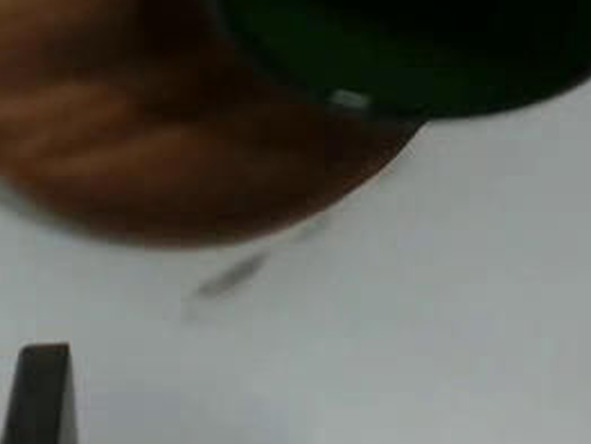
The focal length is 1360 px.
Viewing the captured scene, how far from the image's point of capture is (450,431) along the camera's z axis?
35.3cm

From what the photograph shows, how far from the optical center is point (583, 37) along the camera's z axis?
30.2cm

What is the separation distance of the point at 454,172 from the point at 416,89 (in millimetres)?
55

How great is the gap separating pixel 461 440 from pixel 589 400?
0.04 metres

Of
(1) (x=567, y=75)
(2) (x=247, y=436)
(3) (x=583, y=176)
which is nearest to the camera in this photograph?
(1) (x=567, y=75)

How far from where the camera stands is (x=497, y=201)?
377mm

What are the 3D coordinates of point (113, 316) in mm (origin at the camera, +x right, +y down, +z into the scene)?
(-47, 25, 354)

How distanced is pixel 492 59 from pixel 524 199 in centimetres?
6.4

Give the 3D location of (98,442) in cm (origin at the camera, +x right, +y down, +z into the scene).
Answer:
(-4.9, 5.6, 34.0)

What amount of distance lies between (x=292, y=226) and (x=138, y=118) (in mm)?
50

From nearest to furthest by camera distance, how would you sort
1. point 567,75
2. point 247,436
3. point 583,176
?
point 567,75 → point 247,436 → point 583,176

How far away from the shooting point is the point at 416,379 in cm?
35.7

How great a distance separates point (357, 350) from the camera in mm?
358

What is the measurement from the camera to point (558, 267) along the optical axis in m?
0.37

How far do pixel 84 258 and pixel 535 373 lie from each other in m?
0.12

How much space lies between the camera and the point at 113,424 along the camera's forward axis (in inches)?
13.47

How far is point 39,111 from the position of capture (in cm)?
36.1

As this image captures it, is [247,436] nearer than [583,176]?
Yes

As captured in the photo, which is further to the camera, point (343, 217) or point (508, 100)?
point (343, 217)

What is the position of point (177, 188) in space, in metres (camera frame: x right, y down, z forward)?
(-0.031, -0.009, 0.358)

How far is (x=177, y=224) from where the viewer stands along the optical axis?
0.36 metres

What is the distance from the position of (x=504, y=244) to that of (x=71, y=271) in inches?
4.55
